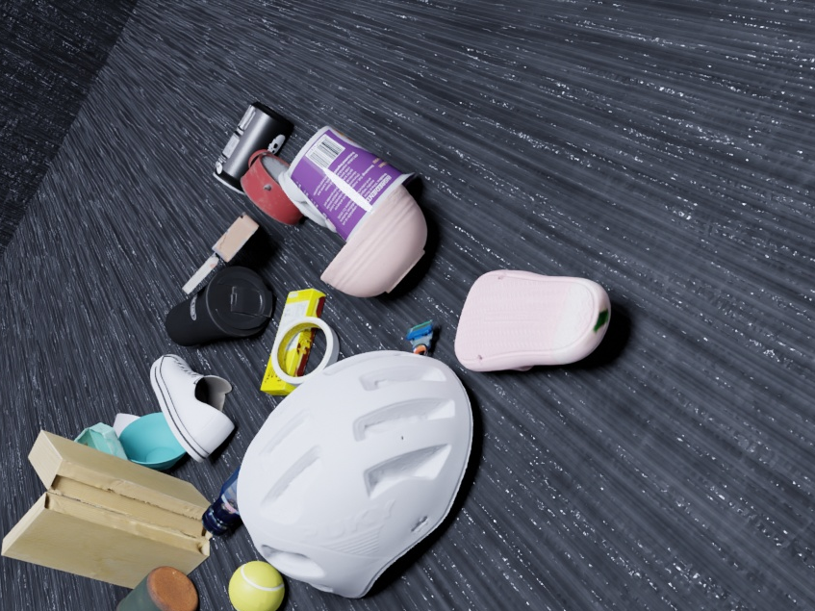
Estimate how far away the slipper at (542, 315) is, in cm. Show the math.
Opposite edges: (458, 321), (609, 321)
Actual size across the line of sight ≈ 14.7 cm
Apparent size = 609 − 458 = 151 px
Focal length ≈ 880 px
Distance from the camera = focal length × actual size ÷ apparent size = 880 × 14.7 ÷ 151 = 85.7 cm
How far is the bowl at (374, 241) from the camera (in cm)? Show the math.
Opposite edges: (414, 199), (335, 289)
Actual size across the line of sight ≈ 14.4 cm
Apparent size = √((414 − 335)² + (289 − 199)²) = 120 px
Distance from the camera = focal length × actual size ÷ apparent size = 880 × 14.4 ÷ 120 = 105.6 cm
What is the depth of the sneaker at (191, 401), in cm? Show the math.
Opposite edges: (162, 355), (214, 452)
Actual size across the line of sight ≈ 16.7 cm
Apparent size = √((214 − 162)² + (452 − 355)²) = 110 px
Distance from the camera = focal length × actual size ÷ apparent size = 880 × 16.7 ÷ 110 = 133.6 cm
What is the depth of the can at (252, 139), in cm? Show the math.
Opposite edges: (274, 111), (228, 187)
Actual size across the line of sight ≈ 15.3 cm
Apparent size = √((274 − 228)² + (187 − 111)²) = 89 px
Distance from the camera = focal length × actual size ÷ apparent size = 880 × 15.3 ÷ 89 = 151.3 cm
